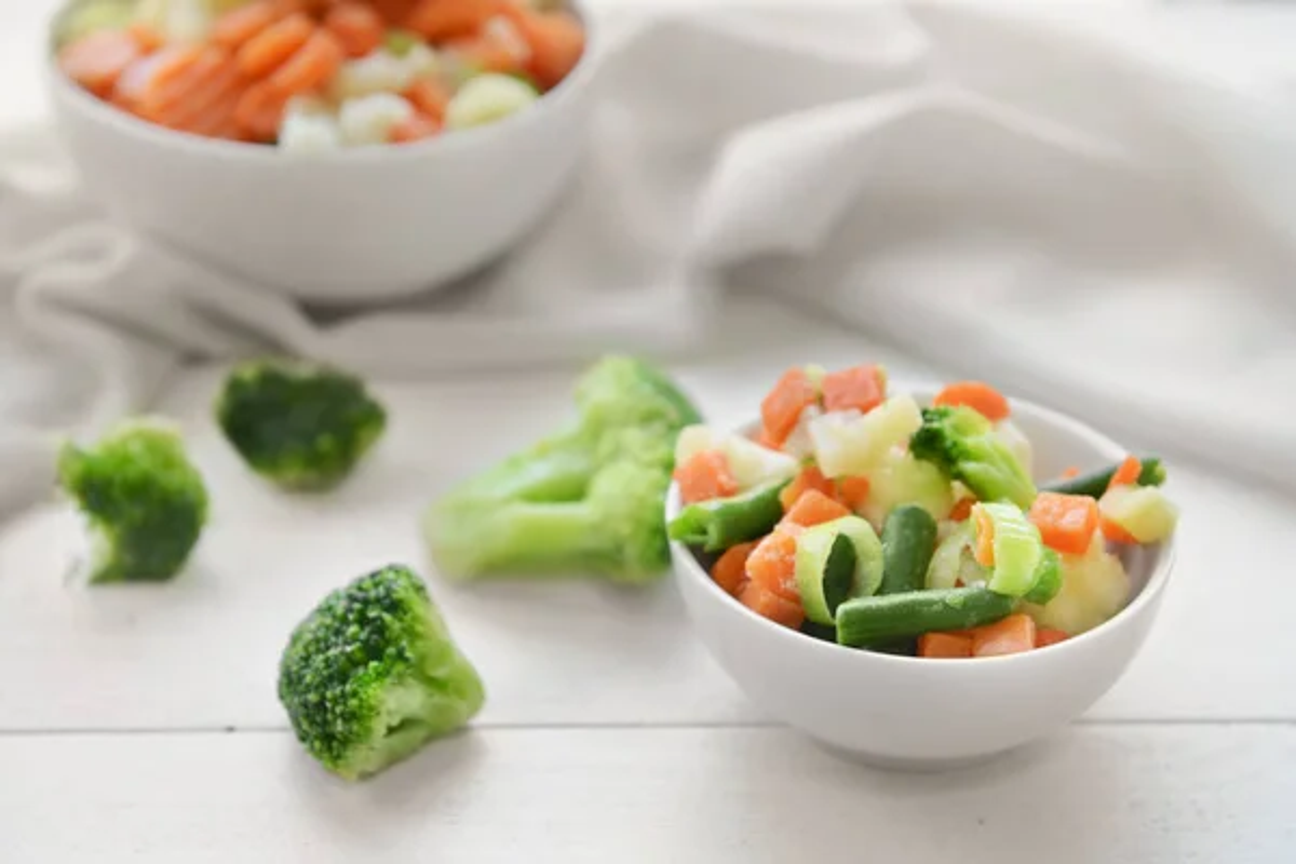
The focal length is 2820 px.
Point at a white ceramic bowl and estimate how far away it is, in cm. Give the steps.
Location: (932, 687)
Edges: (746, 692), (1161, 597)
Apparent size = √((1161 - 746)² + (692 - 597)²) = 426 px
Physical size ≈ 8.1 cm
Depth = focal length · physical size / apparent size = 2820 · 8.1 / 426 = 53.6 cm
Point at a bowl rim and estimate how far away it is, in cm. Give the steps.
Location: (977, 662)
Edges: (679, 575), (1176, 554)
Apparent size = √((1176 - 679)² + (575 - 554)²) = 497 px
Physical size ≈ 9.8 cm
Depth = focal length · physical size / apparent size = 2820 · 9.8 / 497 = 55.6 cm
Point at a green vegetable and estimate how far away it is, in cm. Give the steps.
Location: (575, 489)
Edges: (448, 575), (692, 407)
Apparent size = √((692 - 448)² + (575 - 407)²) = 296 px
Physical size ≈ 6.7 cm
Depth = focal length · physical size / apparent size = 2820 · 6.7 / 296 = 63.8 cm
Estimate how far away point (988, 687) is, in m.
0.531
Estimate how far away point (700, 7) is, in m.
0.784
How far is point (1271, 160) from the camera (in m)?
0.711
